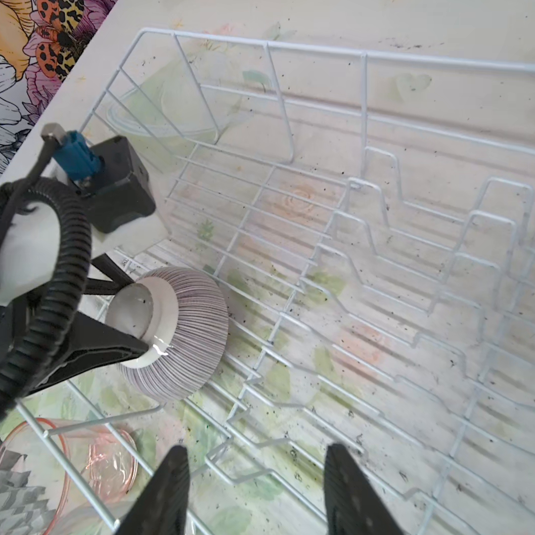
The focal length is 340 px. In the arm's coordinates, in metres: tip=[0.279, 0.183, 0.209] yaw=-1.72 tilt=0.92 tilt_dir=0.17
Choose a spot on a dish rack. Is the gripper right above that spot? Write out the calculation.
Dish rack: pixel (469, 239)
Spot straight below the gripper: (349, 433)
Offset right in the image ≈ 0.111 m
Offset up in the image ≈ 0.137 m
Image right, in the arm's axes = (cos(yaw), sin(yaw)) = (cos(-1.72), sin(-1.72)) = (-0.149, -0.989)
Image up, in the arm's axes = (-sin(yaw), cos(yaw)) = (0.989, -0.149)
Move = offset right × image right + offset up × image up = 0.111 × (-0.149, -0.989) + 0.137 × (0.989, -0.149) = (0.119, -0.130) m
Target = tip + move = (0.279, 0.183) + (0.119, -0.130) = (0.398, 0.053) m
Length of the move = √(0.119² + (-0.130)²) = 0.176 m
Lined up (within 0.02 m)? 0.176 ≥ 0.02, so no
